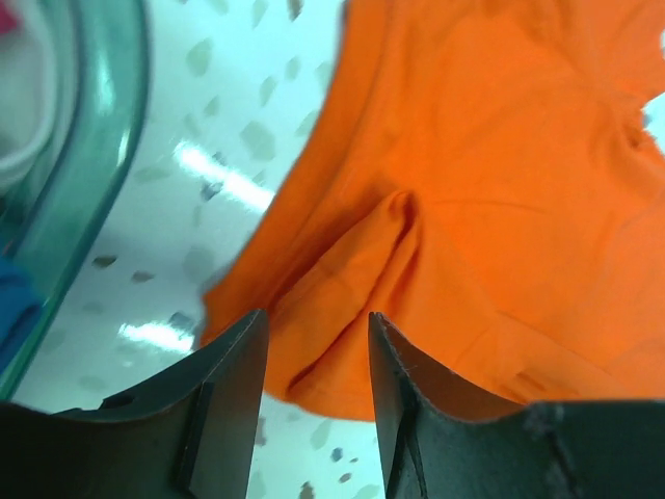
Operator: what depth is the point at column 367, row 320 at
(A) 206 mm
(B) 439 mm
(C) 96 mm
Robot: A
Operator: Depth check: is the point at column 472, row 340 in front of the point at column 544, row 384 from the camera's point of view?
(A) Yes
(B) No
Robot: A
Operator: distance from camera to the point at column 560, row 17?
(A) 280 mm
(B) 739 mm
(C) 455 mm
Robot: A
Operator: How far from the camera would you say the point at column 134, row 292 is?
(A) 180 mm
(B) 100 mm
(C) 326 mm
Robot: A
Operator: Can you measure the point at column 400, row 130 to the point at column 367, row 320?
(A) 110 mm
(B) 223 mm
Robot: A
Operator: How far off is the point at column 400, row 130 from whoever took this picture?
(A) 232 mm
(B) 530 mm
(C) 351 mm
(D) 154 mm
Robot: A
